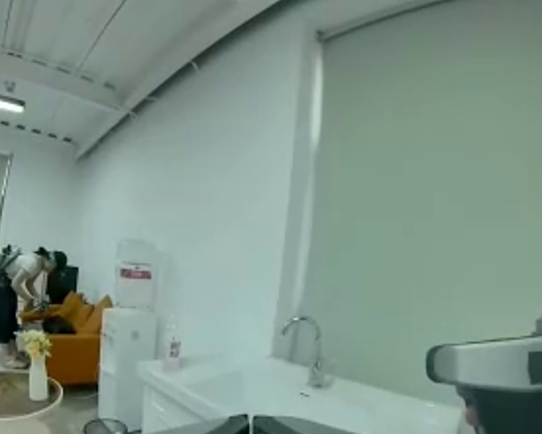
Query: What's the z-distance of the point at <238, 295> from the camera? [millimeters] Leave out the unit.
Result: 1445
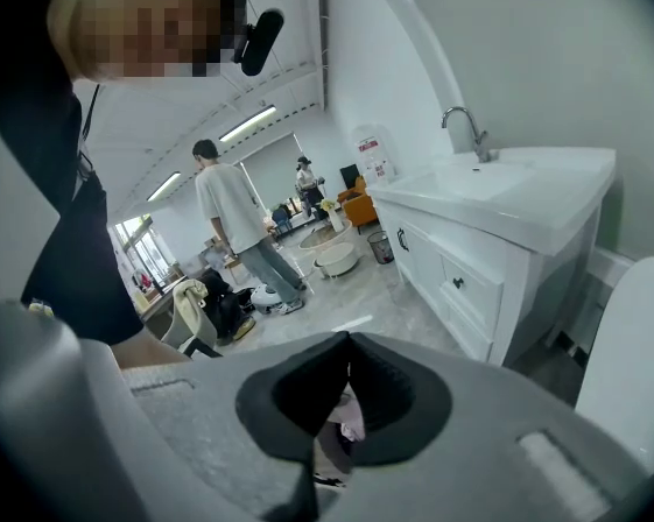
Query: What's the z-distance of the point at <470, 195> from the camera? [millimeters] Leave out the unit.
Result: 552
